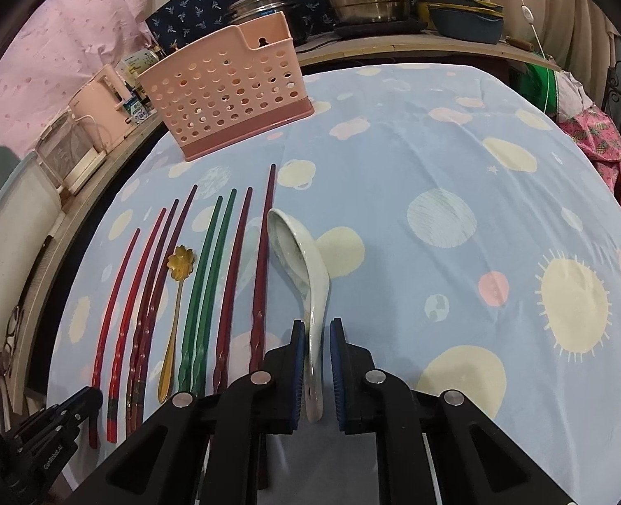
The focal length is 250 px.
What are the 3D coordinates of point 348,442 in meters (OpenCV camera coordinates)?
(0.017, 0.086, 0.091)

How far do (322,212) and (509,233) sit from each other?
0.13m

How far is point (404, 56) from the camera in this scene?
0.43m

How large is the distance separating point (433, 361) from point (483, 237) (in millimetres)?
81

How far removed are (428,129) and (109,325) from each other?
35.3 cm

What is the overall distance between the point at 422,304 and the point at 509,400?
0.07 m

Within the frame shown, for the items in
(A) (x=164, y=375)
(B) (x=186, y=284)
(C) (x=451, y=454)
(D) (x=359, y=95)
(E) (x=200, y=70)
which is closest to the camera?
(C) (x=451, y=454)

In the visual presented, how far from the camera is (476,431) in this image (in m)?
0.04

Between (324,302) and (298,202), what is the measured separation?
88 mm

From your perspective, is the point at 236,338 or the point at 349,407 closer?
the point at 349,407

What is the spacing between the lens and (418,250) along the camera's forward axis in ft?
0.45

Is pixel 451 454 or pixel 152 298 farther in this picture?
pixel 152 298

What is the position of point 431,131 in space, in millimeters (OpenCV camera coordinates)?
(112, -114, 199)

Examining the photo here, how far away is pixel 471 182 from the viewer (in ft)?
0.50

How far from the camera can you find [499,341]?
0.309ft

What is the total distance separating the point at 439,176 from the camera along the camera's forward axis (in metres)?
0.16

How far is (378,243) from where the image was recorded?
0.15m

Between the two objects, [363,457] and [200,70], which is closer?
[363,457]

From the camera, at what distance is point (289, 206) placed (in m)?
0.19

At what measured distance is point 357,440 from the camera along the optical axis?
0.298 feet

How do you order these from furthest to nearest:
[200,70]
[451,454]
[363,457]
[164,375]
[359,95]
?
[359,95], [200,70], [164,375], [363,457], [451,454]

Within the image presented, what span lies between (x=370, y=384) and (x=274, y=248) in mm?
114

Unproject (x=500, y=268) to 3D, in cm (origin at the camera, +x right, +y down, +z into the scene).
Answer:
(10.6, 0.8, 11.4)
